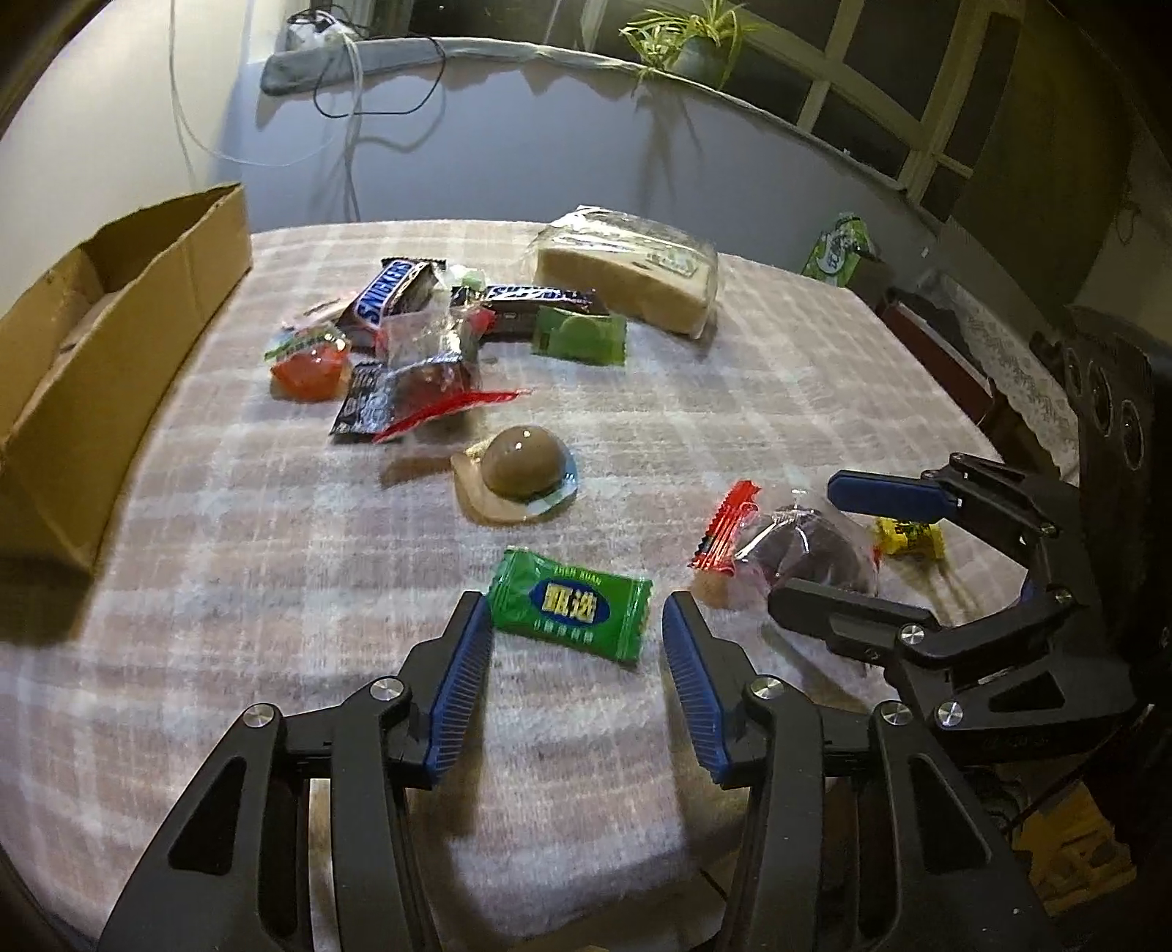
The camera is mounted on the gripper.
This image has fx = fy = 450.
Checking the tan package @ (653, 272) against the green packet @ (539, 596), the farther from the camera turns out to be the tan package.
